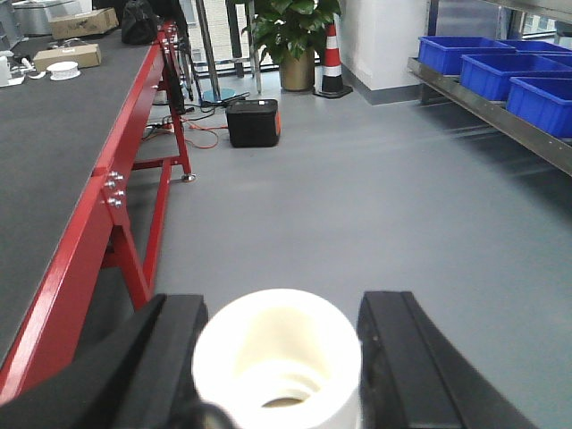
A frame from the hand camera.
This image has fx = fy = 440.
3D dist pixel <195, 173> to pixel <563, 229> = 179 cm
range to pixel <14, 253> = 72 cm
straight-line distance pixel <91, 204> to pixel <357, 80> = 277 cm
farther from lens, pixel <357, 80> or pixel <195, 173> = Pixel <357, 80>
